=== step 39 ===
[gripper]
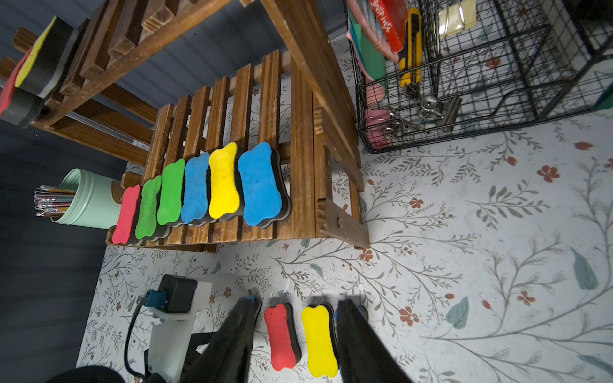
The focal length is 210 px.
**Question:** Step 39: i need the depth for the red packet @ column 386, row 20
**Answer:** Approx. 0.288 metres.

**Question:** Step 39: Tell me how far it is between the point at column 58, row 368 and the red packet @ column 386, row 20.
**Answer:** Approx. 0.949 metres.

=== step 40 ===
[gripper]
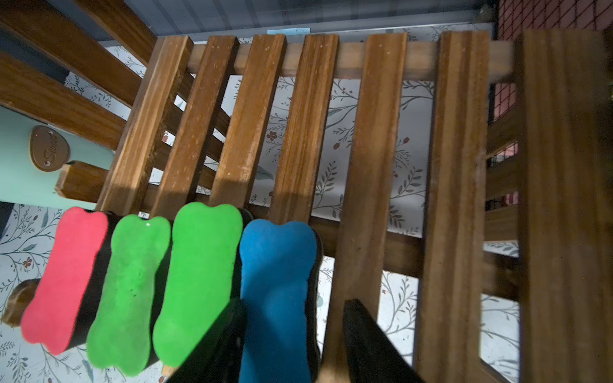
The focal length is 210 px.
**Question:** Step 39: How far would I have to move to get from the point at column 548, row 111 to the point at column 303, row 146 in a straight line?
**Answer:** Approx. 0.270 metres.

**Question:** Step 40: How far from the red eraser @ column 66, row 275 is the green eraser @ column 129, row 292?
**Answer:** Approx. 0.045 metres.

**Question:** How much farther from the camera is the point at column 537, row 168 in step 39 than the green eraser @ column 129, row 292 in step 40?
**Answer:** 0.130 metres.

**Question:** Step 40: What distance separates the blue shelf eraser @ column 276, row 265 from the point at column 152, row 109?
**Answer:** Approx. 0.149 metres.

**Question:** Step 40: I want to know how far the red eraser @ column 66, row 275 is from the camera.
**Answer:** Approx. 0.120 metres.

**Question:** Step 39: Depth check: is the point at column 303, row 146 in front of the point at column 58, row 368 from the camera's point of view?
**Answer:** Yes.

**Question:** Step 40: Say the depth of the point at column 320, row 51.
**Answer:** Approx. 0.143 metres.

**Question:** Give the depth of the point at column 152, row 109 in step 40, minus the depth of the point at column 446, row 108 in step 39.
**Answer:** -0.129 metres.

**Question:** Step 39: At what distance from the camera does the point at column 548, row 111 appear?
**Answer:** Approx. 0.232 metres.

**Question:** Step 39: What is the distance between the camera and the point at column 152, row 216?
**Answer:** Approx. 0.252 metres.

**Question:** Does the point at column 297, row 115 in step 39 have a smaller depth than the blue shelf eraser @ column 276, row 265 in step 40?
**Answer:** No.

